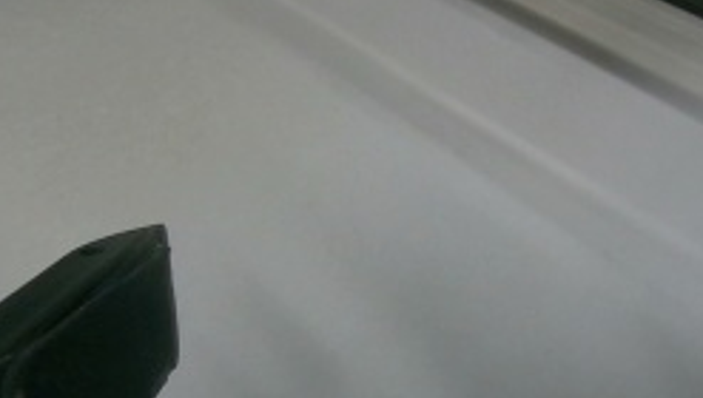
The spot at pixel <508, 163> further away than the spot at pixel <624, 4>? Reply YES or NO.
NO

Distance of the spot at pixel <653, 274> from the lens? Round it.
~0.15 m

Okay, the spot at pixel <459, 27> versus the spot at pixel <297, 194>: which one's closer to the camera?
the spot at pixel <297, 194>

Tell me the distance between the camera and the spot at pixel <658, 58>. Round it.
~0.21 m

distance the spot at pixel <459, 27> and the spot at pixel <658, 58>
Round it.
~0.07 m

